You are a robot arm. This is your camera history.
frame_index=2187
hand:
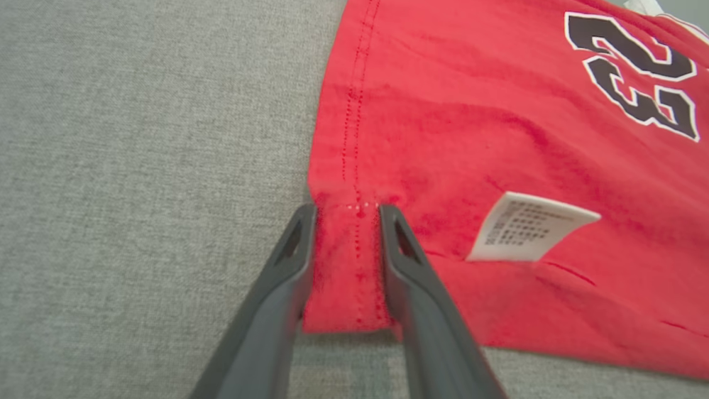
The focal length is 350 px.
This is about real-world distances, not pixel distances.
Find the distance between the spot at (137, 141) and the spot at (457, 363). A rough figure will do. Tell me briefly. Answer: Approximately 12 centimeters.
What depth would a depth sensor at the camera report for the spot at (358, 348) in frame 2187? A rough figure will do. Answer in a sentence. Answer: The depth is 10 centimeters.
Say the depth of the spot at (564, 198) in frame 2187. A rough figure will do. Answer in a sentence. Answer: That's 15 centimeters.
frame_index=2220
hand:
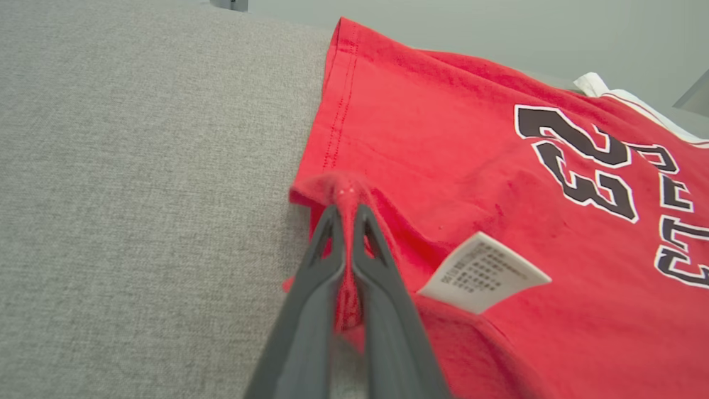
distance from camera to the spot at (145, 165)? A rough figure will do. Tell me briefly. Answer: Maybe 15 centimeters.
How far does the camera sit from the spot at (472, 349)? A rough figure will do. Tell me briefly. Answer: Roughly 13 centimeters.
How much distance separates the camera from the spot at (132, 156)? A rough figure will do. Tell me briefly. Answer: Approximately 16 centimeters.
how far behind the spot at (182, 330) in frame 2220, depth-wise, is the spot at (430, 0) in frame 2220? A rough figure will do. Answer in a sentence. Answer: Depth difference is 46 centimeters.
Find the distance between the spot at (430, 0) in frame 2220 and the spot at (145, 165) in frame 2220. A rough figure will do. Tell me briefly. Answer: Estimated: 57 centimeters.
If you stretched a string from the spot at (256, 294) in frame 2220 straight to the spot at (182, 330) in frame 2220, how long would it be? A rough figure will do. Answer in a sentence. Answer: I get 3 centimeters.
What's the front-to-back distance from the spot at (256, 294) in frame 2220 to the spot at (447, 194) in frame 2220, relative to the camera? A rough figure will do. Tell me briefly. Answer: Looks like 6 centimeters.
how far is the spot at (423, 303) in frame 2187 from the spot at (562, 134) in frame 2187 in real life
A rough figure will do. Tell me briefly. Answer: approx 12 centimeters
